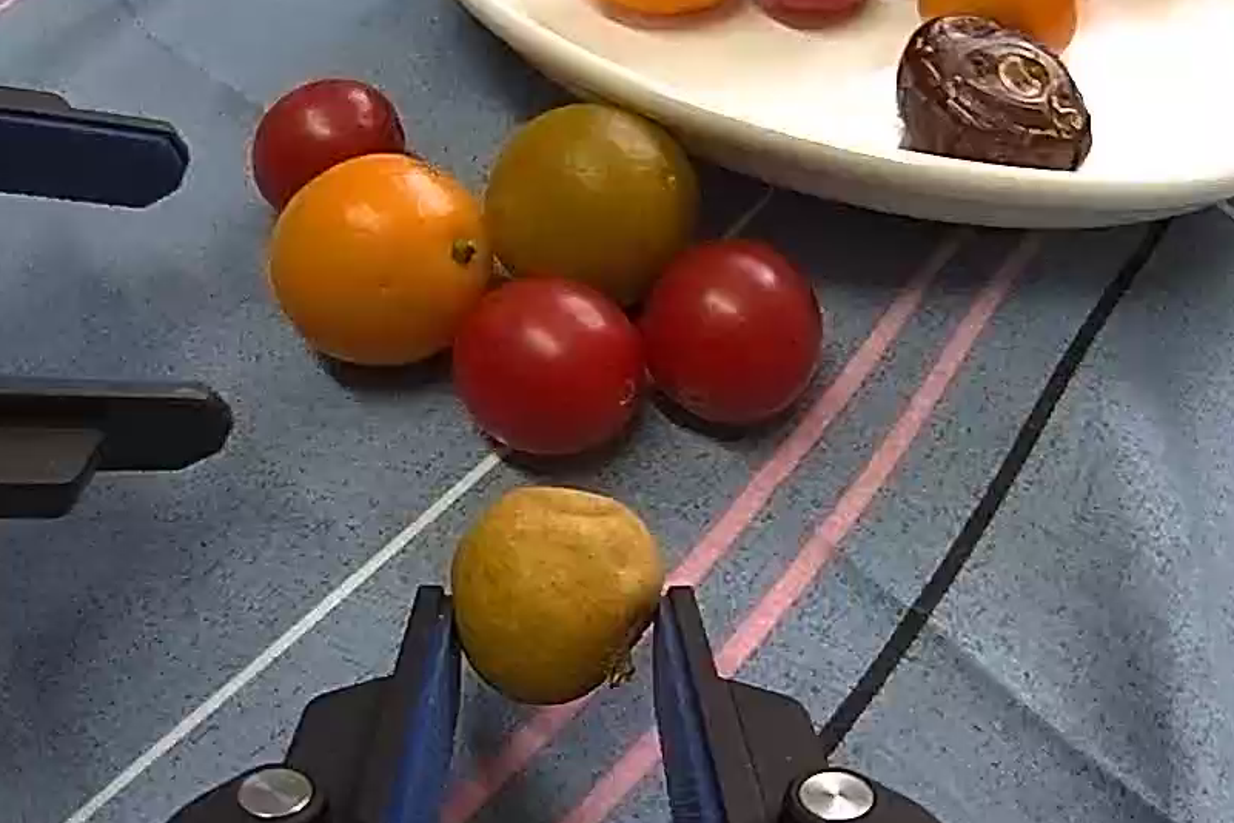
> Gust hitting the white plate seen at <1214, 74> on its centre-facing side: would it move right or left in the photo?
Right
> Pulling the white plate seen at <1214, 74> toward the side edge of the photo it's farthest from: right or left?
Left
> The orange seen at <376, 255> should sit in the middle of the final image. Adding canvas is not allowed, only trimming: which side, right or left?
Right
> Which half of the photo, left or right, would you crop off to get rid of the orange seen at <376, 255>?
Left
